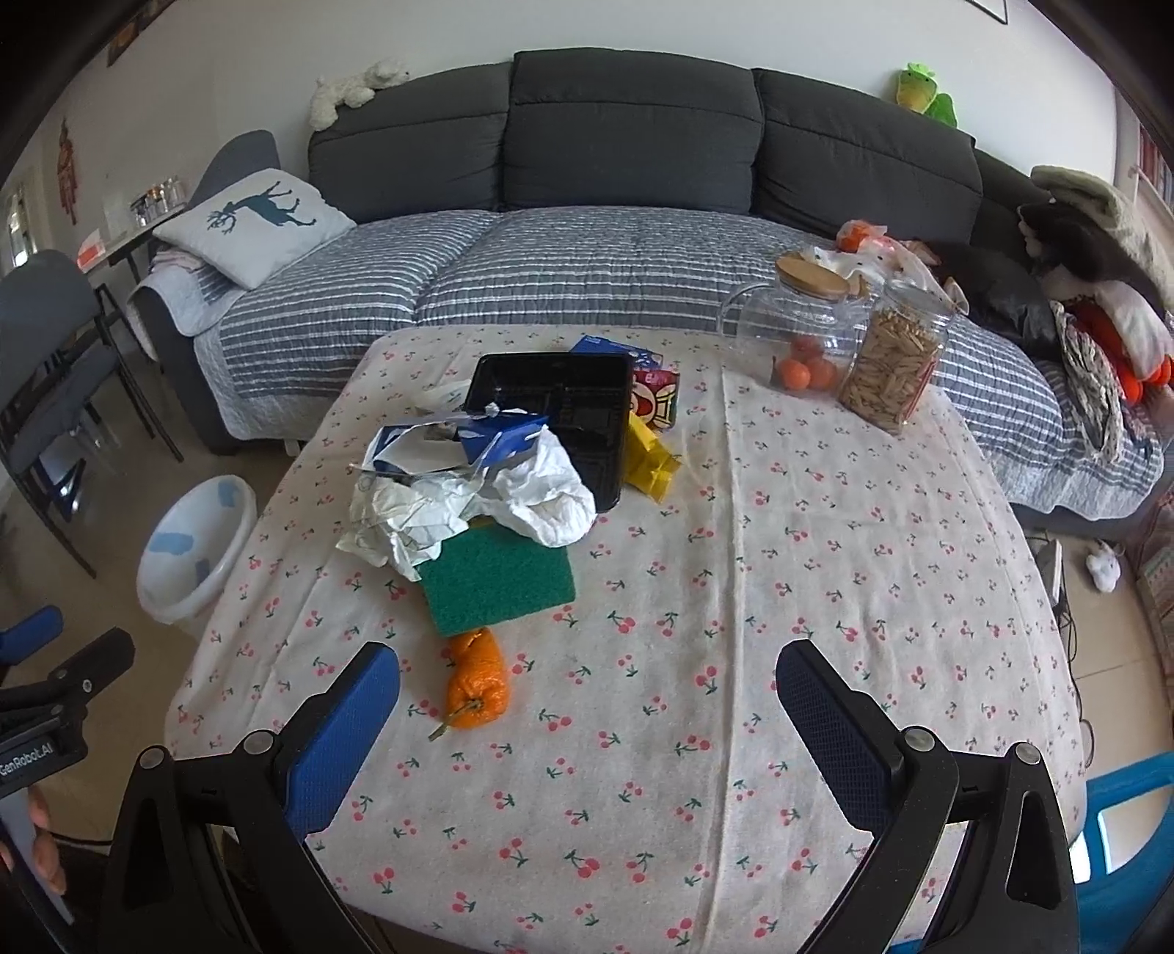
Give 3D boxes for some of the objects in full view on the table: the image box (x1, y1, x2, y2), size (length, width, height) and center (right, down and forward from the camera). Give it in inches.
orange pepper: [429, 627, 509, 739]; [2.6, 1.6, 0.8]; [-2.5, 4.6, 9.1] in

